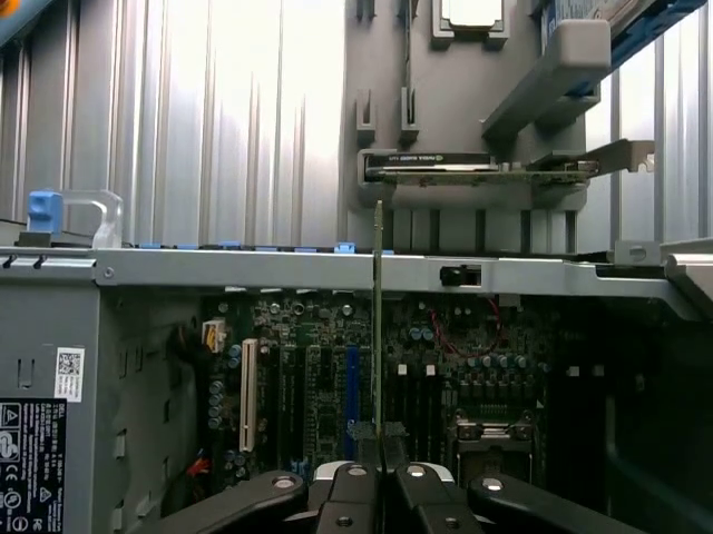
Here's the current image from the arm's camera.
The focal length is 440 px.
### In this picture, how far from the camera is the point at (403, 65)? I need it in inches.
14.8

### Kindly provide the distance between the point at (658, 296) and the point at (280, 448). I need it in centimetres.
28.3

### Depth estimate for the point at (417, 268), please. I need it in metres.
0.208

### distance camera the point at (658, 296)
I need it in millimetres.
226

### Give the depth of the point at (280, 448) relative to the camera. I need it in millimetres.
351

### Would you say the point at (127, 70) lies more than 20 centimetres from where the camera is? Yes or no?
Yes

